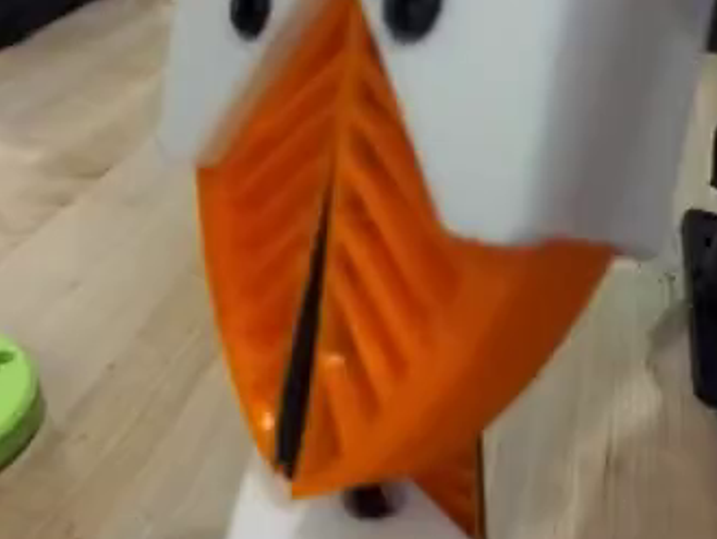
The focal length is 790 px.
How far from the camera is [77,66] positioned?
67.1 cm

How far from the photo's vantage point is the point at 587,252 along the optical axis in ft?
0.376

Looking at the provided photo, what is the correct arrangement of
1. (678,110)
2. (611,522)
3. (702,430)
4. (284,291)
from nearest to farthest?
(678,110) → (284,291) → (611,522) → (702,430)

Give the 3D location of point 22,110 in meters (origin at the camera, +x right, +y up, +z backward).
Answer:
(-0.232, 0.111, -0.606)

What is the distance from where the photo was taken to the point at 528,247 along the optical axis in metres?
0.108

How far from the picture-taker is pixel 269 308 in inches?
6.27

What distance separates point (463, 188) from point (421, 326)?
1.03 inches

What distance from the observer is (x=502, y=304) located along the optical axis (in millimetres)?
113

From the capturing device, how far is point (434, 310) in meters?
0.123

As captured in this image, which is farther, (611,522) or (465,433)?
(611,522)

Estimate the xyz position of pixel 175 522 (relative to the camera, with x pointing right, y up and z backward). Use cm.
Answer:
(-7.2, -10.2, -33.0)

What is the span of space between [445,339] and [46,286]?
0.371 meters

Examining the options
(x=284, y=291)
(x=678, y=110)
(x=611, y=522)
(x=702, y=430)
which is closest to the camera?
(x=678, y=110)

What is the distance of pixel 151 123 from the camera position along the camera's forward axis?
1.993 feet

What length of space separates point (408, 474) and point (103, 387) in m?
0.293

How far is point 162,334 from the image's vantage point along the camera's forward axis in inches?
16.56

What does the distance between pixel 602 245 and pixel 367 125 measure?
1.74 inches

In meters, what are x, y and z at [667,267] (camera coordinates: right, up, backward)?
(0.206, 0.002, -0.508)

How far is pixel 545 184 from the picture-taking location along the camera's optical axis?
104 millimetres

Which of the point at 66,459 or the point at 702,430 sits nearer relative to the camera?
the point at 66,459

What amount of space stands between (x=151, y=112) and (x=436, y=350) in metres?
0.540

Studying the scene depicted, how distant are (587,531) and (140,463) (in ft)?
0.640

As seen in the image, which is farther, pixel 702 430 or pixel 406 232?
pixel 702 430
